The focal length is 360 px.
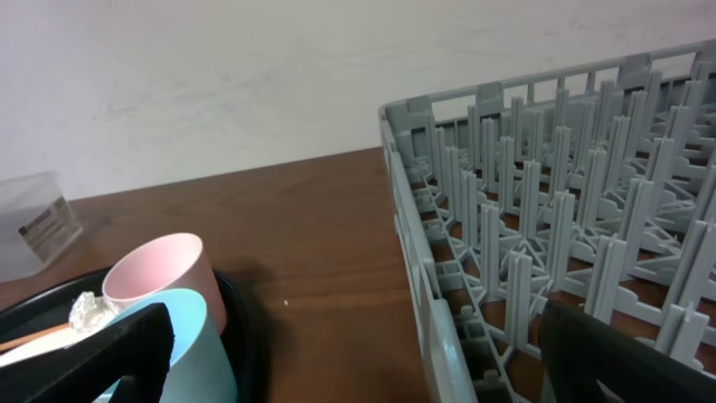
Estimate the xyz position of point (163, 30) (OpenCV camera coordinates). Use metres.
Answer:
(-0.282, -0.250, 0.531)

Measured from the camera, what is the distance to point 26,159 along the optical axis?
647 mm

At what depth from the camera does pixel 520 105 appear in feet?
1.42

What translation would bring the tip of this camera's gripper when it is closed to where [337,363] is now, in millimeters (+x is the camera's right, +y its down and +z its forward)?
(-13, 90, 183)

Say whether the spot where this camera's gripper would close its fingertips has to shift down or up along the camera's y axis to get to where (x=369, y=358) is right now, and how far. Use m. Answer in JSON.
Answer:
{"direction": "down", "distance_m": 0.086}

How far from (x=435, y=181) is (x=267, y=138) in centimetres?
29.9

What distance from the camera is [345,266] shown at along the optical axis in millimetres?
373

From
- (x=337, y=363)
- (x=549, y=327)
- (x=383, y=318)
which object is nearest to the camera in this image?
(x=549, y=327)

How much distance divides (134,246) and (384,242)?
34.2cm

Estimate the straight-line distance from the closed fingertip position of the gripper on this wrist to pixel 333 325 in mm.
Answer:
228

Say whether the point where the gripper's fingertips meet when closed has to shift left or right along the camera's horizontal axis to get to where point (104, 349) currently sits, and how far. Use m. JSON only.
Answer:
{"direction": "left", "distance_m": 0.048}

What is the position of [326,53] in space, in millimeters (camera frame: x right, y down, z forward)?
(-43, -218, 540)

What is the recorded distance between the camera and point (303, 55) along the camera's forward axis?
21.36 inches

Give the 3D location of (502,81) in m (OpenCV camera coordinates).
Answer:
(0.189, -0.151, 0.461)

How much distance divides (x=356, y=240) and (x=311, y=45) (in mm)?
308

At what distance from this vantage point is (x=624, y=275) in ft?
0.93

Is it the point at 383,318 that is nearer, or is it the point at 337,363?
the point at 337,363

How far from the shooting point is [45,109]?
1.962ft

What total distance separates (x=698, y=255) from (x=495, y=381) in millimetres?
140

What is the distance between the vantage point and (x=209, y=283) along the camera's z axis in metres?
0.29

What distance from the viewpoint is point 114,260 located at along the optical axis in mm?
468

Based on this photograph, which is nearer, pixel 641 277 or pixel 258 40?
pixel 641 277

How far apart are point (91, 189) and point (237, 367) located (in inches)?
23.01

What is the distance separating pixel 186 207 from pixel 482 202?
431mm

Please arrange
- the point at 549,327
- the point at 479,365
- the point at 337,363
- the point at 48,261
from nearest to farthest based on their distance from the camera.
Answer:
1. the point at 549,327
2. the point at 479,365
3. the point at 337,363
4. the point at 48,261

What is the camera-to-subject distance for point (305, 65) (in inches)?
21.65

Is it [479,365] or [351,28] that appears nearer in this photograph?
[479,365]
